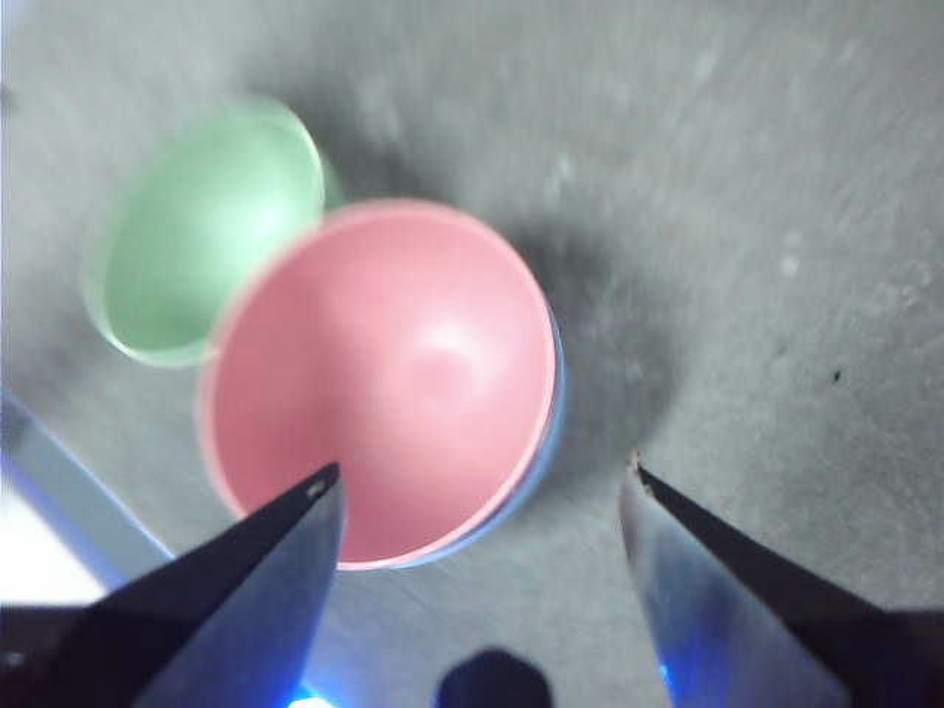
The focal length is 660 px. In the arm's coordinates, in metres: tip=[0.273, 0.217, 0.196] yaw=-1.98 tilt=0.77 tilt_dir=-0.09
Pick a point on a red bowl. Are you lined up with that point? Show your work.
Red bowl: at (385, 376)
Going straight down, the gripper lands at: (602, 547)
Offset right in the picture ≈ -0.107 m
Offset up in the picture ≈ 0.086 m
Picture right, in the arm's axes = (cos(yaw), sin(yaw)) = (cos(-1.98), sin(-1.98)) = (-0.398, -0.917)
Picture up, in the arm's axes = (-sin(yaw), cos(yaw)) = (0.917, -0.398)
Move = offset right × picture right + offset up × picture up = -0.107 × (-0.398, -0.917) + 0.086 × (0.917, -0.398) = (0.121, 0.064) m
Goal = tip + move = (0.273, 0.217) + (0.121, 0.064) = (0.394, 0.281) m
Length of the move = √(0.121² + 0.064²) = 0.137 m
Lined up (within 0.02 m)? 0.137 ≥ 0.02, so no
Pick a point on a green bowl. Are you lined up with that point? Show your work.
Green bowl: at (208, 251)
Going straight down, the gripper lands at: (602, 547)
Offset right in the picture ≈ -0.233 m
Offset up in the picture ≈ 0.179 m
Picture right, in the arm's axes = (cos(yaw), sin(yaw)) = (cos(-1.98), sin(-1.98)) = (-0.398, -0.917)
Picture up, in the arm's axes = (-sin(yaw), cos(yaw)) = (0.917, -0.398)
Move = offset right × picture right + offset up × picture up = -0.233 × (-0.398, -0.917) + 0.179 × (0.917, -0.398) = (0.257, 0.142) m
Goal = tip + move = (0.273, 0.217) + (0.257, 0.142) = (0.530, 0.359) m
Length of the move = √(0.257² + 0.142²) = 0.294 m
Lined up (within 0.02 m)? 0.294 ≥ 0.02, so no
